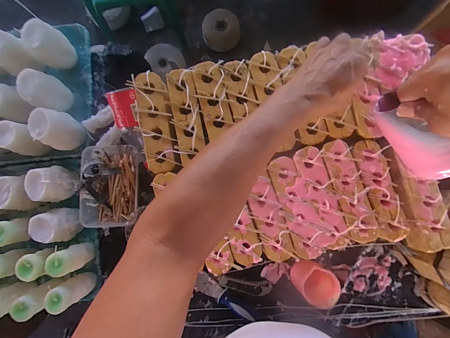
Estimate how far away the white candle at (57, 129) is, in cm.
59.0
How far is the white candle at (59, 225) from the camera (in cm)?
58.7
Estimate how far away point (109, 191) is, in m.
0.529
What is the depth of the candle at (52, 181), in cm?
59.8
